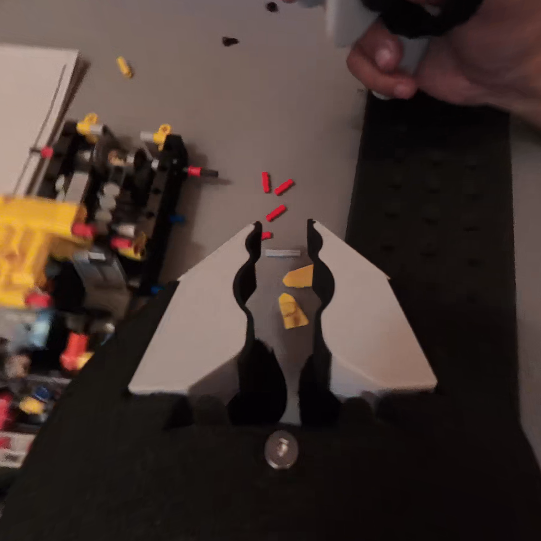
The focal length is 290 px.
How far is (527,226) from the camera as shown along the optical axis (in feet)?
0.628

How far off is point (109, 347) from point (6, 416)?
12.6 centimetres

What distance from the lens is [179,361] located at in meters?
0.072

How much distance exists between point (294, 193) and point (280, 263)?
5.3cm

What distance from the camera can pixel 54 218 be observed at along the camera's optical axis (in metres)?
0.131

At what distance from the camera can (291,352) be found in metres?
0.180

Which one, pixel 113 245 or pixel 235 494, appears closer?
pixel 235 494

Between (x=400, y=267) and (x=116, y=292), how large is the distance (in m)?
0.167

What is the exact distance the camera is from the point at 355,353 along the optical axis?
0.233ft

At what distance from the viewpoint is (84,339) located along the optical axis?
0.151 m

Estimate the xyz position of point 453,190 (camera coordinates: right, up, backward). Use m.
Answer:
(0.119, 0.052, -0.174)

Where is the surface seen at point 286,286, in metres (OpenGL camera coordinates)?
(0.011, -0.010, -0.189)

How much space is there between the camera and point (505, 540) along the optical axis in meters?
0.041

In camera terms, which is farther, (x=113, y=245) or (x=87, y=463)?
(x=113, y=245)

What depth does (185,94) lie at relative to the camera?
0.222m

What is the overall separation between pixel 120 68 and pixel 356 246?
234mm

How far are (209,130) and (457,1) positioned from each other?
16.7cm

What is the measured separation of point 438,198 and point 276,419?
0.168 metres

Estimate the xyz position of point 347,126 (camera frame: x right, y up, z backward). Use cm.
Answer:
(6.1, 11.4, -21.4)

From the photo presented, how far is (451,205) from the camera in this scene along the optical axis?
0.564 ft
